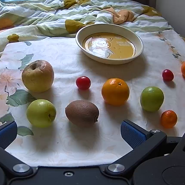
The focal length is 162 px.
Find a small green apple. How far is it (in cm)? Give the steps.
Position in the image: (41, 113)
Edges: (26, 113), (56, 113)
Size in the image = 56 - 26 = 30 px
Real size: about 5.3 cm
Distance from the camera = focal length * real size / size in the image = 162 * 5.3 / 30 = 28.6 cm
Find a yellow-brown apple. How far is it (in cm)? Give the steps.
Position in the image: (37, 76)
Edges: (22, 82), (53, 71)
Size in the image = sqrt((53 - 22)^2 + (82 - 71)^2) = 33 px
Real size: about 6.9 cm
Distance from the camera = focal length * real size / size in the image = 162 * 6.9 / 33 = 33.9 cm
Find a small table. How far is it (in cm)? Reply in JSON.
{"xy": [68, 146], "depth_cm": 27.0}
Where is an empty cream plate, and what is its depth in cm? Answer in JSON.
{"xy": [109, 46], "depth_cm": 45.5}
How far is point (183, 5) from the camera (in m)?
0.87
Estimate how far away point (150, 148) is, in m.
0.07
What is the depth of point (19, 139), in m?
0.28
